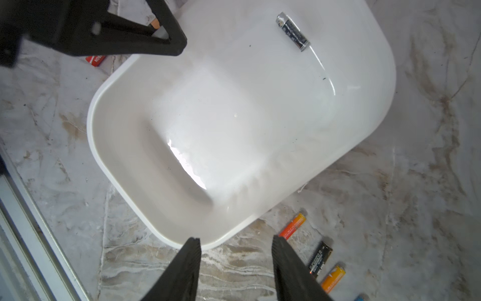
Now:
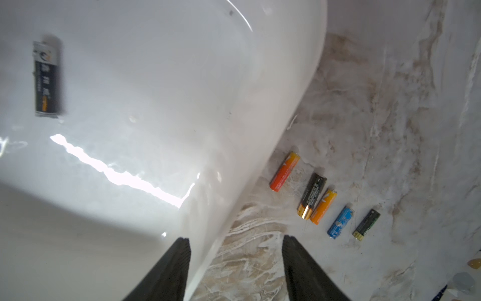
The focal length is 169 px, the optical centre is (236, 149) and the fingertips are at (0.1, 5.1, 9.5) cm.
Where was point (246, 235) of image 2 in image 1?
[248, 280]
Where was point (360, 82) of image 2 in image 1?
[369, 170]
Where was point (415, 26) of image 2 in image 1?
[425, 135]
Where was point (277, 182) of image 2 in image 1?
[283, 234]
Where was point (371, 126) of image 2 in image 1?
[386, 213]
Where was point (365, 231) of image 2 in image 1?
out of view
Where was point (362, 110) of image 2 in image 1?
[374, 195]
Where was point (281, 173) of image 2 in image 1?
[288, 228]
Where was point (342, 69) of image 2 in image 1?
[350, 156]
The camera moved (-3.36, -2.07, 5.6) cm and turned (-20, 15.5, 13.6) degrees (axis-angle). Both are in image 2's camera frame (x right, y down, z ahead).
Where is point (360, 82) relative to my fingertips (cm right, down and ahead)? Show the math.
Match in image 1: (369, 170)
Lens distortion: small
Without the rotation = (369, 170) rotated by (20, -15.5, -13.6) degrees = (305, 88)
Shift in x = 305 - 360 = -55 px
Pixels from centre = 305 - 236 = 69 px
Depth = (focal length × move right - pixels from centre × move ahead) / shift = (169 × (-3.36) - 69 × 5.6) / (-55) = (-567.84 - 386.4) / (-55) = -954.24 / (-55) = 17.3 cm
Right of the camera ≈ 12.7 cm
Down from the camera ≈ -6.4 cm
From the fingertips = (right, down, depth) - fingertips = (12.7, -6.4, 17.3) - (0.1, 5.1, 9.5) = (12.6, -11.5, 7.8) cm
Is that point where the fingertips would close? no
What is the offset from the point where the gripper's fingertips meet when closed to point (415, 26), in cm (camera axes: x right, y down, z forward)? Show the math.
Match in image 1: (425, 135)
Lens distortion: small
Without the rotation = (425, 135) rotated by (20, -15.5, -13.6) degrees = (347, 46)
Shift in x = 347 - 415 = -68 px
Pixels from centre = 347 - 236 = 111 px
Depth = (focal length × move right - pixels from centre × move ahead) / shift = (169 × (-3.36) - 111 × 5.6) / (-68) = (-567.84 - 621.6) / (-68) = -1189.44 / (-68) = 17.5 cm
Right of the camera ≈ 18.6 cm
Down from the camera ≈ -11.9 cm
From the fingertips = (right, down, depth) - fingertips = (18.6, -11.9, 17.5) - (0.1, 5.1, 9.5) = (18.5, -17.0, 8.0) cm
Is that point where the fingertips would close? no
